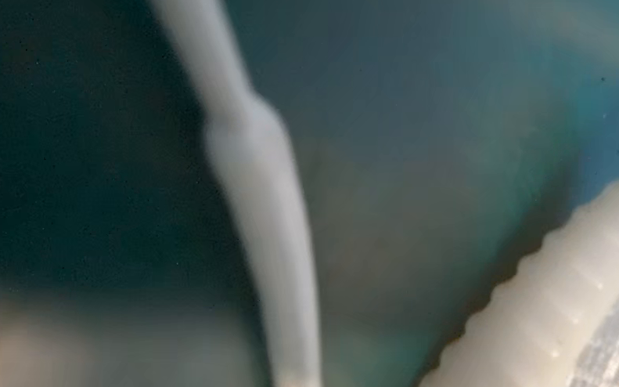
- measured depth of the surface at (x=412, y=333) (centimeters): 8.7
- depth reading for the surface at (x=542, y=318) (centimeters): 9.3
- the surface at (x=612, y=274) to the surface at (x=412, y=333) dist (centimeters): 4.2
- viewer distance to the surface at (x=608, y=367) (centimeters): 9.1
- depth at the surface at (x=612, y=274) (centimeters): 9.2
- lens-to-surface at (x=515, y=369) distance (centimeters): 9.1
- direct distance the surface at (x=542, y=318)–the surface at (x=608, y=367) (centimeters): 1.6
